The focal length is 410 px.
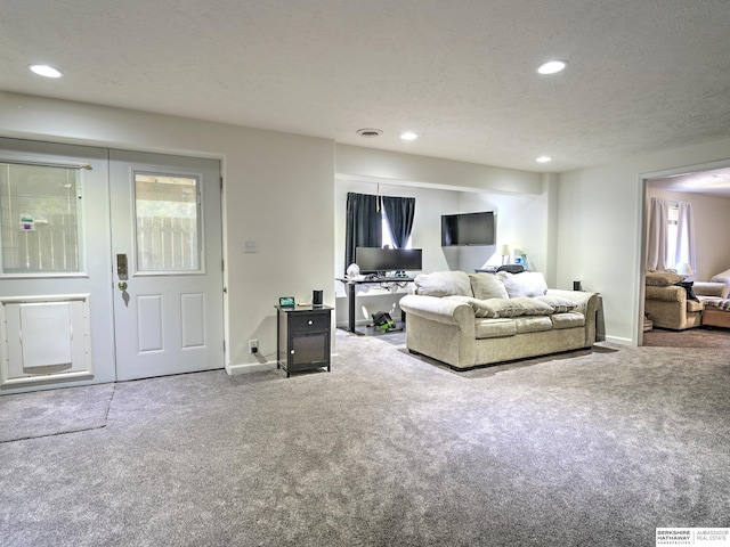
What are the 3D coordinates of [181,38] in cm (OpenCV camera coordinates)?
(-101, -130, 226)

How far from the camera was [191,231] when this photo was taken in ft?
12.8

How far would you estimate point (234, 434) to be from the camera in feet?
8.66

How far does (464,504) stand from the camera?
1.92 meters

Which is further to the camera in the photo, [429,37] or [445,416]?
[445,416]

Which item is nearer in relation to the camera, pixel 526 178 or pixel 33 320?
pixel 33 320

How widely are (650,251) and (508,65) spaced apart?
6.58m

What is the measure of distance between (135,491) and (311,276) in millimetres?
2573

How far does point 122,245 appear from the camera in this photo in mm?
3627

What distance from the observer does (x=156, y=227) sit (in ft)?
12.3

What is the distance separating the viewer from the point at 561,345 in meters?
4.75

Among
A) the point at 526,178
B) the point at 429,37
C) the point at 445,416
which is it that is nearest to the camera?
the point at 429,37

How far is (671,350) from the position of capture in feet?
16.3

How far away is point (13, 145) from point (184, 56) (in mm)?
1892

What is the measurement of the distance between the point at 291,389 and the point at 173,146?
2.35m

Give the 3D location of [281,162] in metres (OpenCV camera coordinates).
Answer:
(-0.83, -1.10, 4.06)

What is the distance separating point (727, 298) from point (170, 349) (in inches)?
340

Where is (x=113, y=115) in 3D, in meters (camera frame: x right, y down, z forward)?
(-2.07, -1.30, 3.37)

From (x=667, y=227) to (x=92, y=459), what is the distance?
29.6ft

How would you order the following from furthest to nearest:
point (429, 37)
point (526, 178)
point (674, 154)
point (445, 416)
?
point (526, 178) → point (674, 154) → point (445, 416) → point (429, 37)

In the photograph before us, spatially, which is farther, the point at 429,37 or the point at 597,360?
the point at 597,360

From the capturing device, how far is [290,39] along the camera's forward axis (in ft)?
7.45

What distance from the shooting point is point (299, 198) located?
4180 mm
